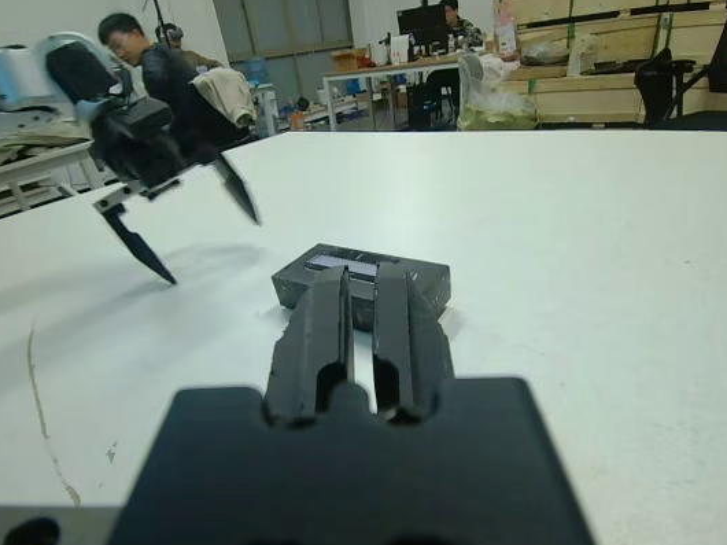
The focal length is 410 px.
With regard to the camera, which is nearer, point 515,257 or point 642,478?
point 642,478

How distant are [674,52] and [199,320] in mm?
2719

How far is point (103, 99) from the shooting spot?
1.056 feet

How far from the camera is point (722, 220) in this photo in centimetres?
32.2

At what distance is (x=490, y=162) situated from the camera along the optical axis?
565mm

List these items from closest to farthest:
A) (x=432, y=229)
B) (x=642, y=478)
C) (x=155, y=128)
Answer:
(x=642, y=478), (x=155, y=128), (x=432, y=229)

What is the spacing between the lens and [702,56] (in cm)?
199.2

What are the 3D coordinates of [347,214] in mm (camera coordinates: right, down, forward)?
(-18, -64, 458)

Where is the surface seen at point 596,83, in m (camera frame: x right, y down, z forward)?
(1.257, -1.022, 2.245)

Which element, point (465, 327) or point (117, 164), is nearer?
point (465, 327)

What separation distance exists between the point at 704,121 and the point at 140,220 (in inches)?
87.97

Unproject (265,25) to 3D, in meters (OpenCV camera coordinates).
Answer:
(-1.012, -2.543, 4.304)

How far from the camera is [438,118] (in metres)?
3.662

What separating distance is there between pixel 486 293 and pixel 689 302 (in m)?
0.116

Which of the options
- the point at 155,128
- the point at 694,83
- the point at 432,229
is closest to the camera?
the point at 155,128

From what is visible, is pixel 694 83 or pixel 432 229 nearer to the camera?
pixel 432 229

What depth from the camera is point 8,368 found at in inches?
10.75

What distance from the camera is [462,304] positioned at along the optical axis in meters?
0.273

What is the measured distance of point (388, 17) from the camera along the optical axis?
4462 mm

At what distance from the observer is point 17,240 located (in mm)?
538

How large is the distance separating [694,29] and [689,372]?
8.520ft

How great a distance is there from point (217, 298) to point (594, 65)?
293.8cm

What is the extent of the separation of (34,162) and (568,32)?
2902 millimetres
